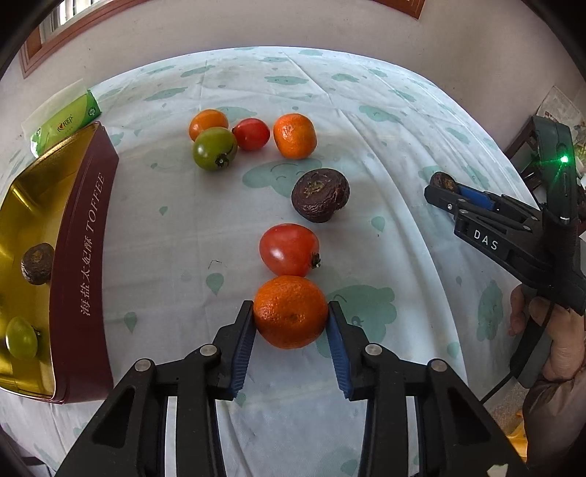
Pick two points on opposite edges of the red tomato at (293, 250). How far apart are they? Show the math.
True span ≈ 3.4 cm
Endpoints: (259, 250), (319, 250)
Span in the image = 319 − 259 = 60 px
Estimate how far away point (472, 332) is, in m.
0.131
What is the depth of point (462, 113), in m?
0.378
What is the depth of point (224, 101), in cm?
22.7
